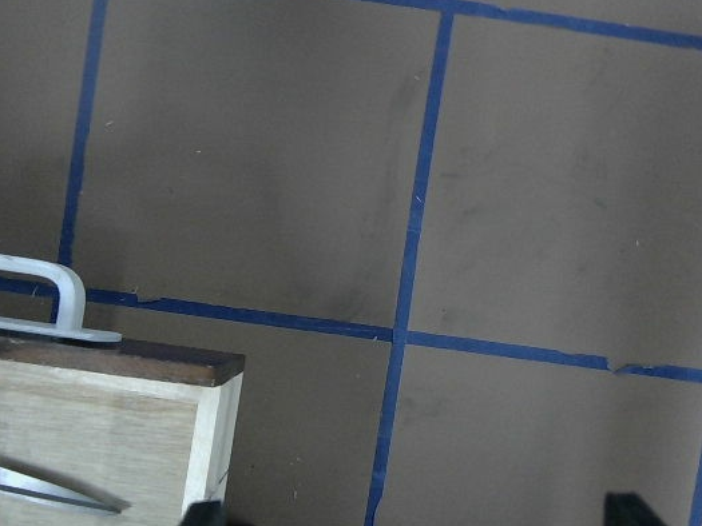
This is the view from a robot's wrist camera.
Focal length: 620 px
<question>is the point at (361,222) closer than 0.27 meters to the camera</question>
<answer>nope</answer>
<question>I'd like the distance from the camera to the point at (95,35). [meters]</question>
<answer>Around 0.439 meters.</answer>
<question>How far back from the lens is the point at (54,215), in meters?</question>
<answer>Somewhere near 0.442 meters.</answer>
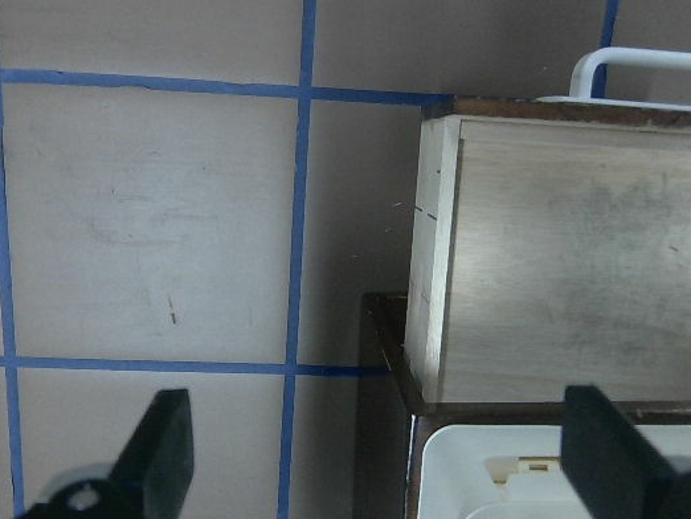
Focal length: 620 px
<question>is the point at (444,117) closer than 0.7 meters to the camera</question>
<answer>yep</answer>
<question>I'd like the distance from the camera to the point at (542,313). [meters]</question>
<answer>Around 0.412 meters.</answer>
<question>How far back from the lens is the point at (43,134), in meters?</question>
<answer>Somewhere near 0.477 meters.</answer>
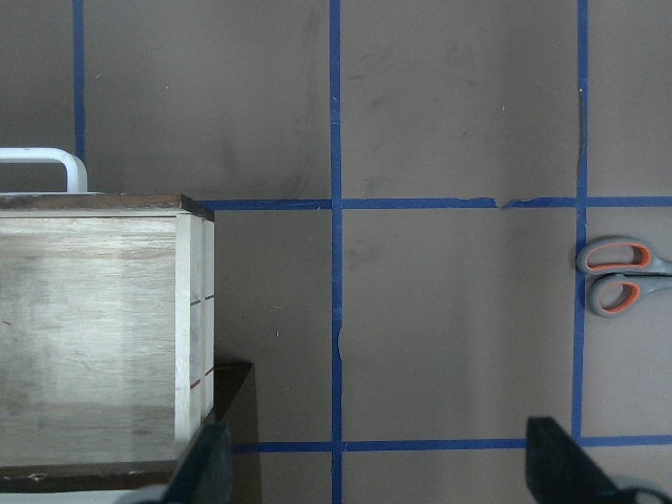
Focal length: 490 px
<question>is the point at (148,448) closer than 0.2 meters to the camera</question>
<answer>nope</answer>
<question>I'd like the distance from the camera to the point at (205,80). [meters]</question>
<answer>Around 0.457 meters.</answer>
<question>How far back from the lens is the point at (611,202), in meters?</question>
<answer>Somewhere near 0.469 meters.</answer>
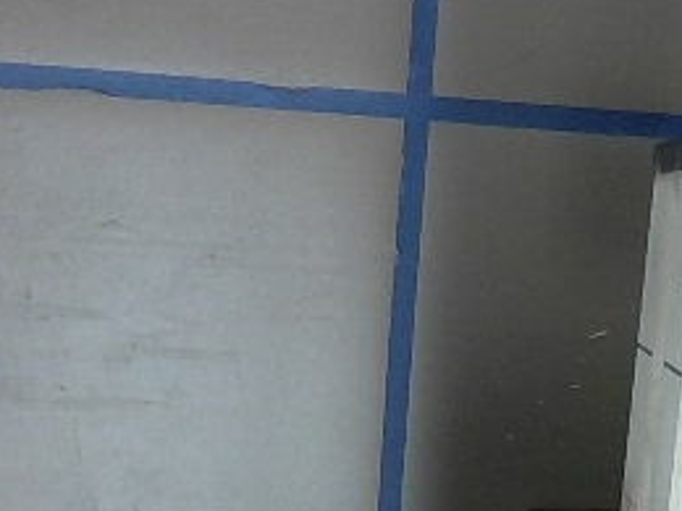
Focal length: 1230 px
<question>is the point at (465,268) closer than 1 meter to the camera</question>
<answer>yep</answer>
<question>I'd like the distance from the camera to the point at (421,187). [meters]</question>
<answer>Around 0.494 meters.</answer>
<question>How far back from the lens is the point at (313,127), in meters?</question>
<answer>Somewhere near 0.493 meters.</answer>
